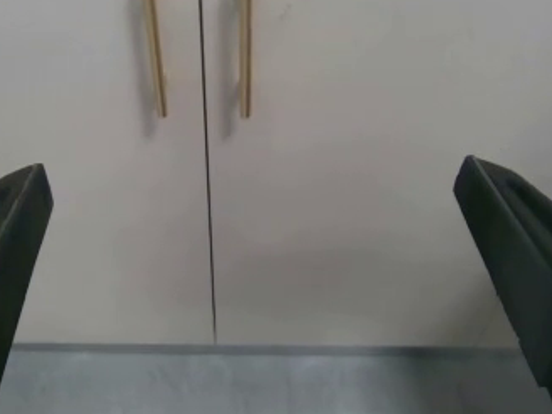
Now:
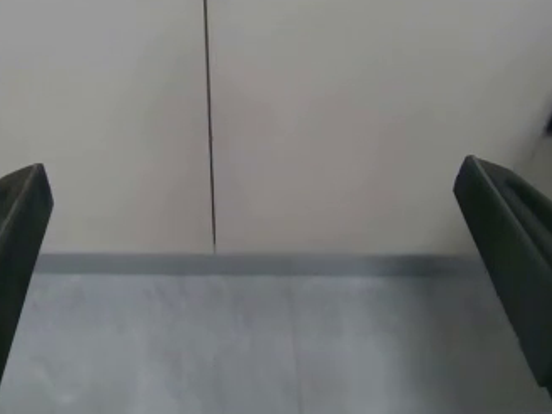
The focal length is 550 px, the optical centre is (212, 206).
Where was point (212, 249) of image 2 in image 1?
[212, 339]
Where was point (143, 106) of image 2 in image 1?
[147, 229]
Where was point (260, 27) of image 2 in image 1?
[258, 169]
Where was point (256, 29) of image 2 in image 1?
[255, 170]
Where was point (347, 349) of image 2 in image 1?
out of view
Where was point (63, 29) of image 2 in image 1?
[71, 169]
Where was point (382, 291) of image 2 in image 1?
[376, 373]
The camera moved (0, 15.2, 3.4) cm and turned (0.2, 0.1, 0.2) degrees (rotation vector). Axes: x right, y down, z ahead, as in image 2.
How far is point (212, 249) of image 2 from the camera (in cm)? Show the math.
Match in image 1: (212, 339)
Lens distortion: small
With the camera's turn undone = (212, 339) rotated by (-0.2, -0.1, -0.2) degrees = (212, 341)
Shift in y = 341 - 249 = 92 px
Pixels from centre = 341 - 206 = 135 px
Depth = (focal length · move down - pixels from centre · move ahead) / shift = (550 · 15.2 - 135 · 3.4) / 92 = (8360 - 459) / 92 = 7901 / 92 = 85.9 cm
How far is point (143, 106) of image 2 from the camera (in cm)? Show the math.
Match in image 1: (147, 229)
Lens distortion: small
With the camera's turn undone = (147, 229) rotated by (-0.2, -0.1, -0.2) degrees = (146, 231)
Shift in y = 231 - 106 = 125 px
Pixels from centre = 231 - 206 = 25 px
Depth = (focal length · move down - pixels from centre · move ahead) / shift = (550 · 15.2 - 25 · 3.4) / 125 = (8360 - 85) / 125 = 8275 / 125 = 66.2 cm
